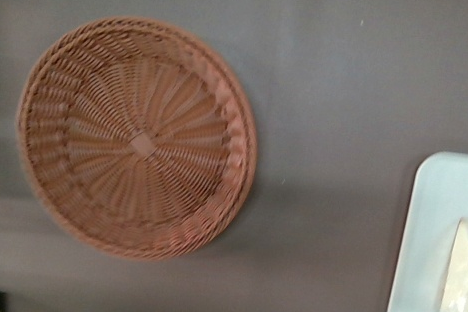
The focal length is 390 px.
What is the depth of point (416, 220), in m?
0.533
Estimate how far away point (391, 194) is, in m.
0.528
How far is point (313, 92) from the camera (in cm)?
49.9
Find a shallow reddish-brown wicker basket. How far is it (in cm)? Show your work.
Pixel: (136, 125)
Endpoints: (137, 18), (137, 258)
Span in pixels = 258 − 18 = 240 px
Actual span ≈ 29.5 cm
Distance = focal length × actual span ÷ span in pixels = 390 × 29.5 ÷ 240 = 47.9 cm
